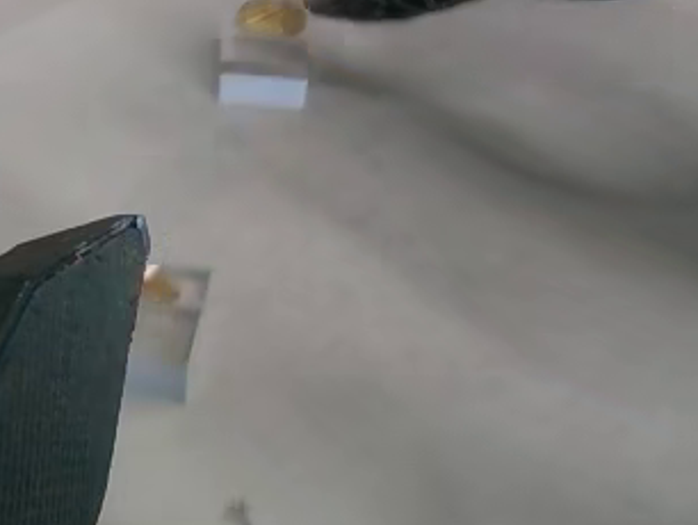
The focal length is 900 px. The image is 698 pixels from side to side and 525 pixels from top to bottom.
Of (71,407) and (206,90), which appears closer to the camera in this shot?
(71,407)

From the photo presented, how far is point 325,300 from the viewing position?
9.61 inches

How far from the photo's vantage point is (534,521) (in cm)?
21.0

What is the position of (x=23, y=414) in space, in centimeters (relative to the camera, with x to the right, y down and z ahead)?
(-2.5, 1.2, 7.1)

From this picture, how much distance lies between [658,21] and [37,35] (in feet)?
0.808

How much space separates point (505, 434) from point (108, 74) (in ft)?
0.561

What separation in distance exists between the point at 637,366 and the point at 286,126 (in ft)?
0.426

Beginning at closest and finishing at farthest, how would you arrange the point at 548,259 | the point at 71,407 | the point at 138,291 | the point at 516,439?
the point at 71,407 < the point at 138,291 < the point at 516,439 < the point at 548,259

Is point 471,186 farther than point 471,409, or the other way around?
point 471,186

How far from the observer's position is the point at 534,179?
0.289 m

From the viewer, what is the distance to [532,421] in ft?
0.748

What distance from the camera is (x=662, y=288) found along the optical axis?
26.5 cm

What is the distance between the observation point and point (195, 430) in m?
0.212

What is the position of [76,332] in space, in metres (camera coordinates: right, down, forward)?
(-0.024, 0.006, 0.082)

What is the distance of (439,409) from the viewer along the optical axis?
0.743 ft

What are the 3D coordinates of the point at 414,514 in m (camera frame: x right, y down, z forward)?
(0.015, 0.056, 0.206)

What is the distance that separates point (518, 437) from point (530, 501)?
17 mm

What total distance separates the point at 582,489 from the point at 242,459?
0.081 metres

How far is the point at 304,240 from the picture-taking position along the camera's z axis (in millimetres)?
258

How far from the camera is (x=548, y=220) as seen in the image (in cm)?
27.7

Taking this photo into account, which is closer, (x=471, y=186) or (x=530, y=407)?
(x=530, y=407)

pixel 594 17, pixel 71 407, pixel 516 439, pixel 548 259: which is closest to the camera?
pixel 71 407
